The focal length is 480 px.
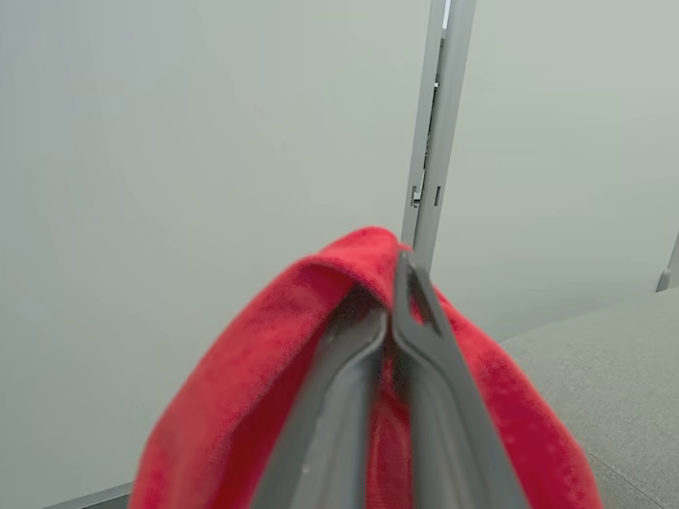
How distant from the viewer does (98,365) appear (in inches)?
23.95

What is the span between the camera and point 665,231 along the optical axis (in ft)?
4.069

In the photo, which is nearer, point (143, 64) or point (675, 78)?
point (143, 64)

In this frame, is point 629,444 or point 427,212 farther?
point 427,212

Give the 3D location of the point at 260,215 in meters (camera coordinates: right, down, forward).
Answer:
(-0.105, -0.053, 0.648)

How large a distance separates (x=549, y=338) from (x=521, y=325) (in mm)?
440

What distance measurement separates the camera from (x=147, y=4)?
495 millimetres

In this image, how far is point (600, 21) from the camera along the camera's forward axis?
84.3 cm

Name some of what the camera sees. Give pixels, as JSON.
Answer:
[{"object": "red cloth", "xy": [208, 448]}]

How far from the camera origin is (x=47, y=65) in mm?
474

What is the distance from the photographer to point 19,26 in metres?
0.452

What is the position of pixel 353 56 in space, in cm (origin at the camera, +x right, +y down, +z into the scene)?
(2.0, -27.0, 63.5)

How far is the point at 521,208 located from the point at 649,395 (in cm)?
48.6

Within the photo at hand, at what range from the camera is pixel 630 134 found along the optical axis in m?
1.009

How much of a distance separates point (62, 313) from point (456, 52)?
65.3 centimetres

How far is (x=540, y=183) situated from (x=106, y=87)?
0.768m

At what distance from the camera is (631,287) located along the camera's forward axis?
49.22 inches

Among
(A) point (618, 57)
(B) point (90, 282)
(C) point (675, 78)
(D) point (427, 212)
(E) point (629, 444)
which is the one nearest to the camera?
(E) point (629, 444)
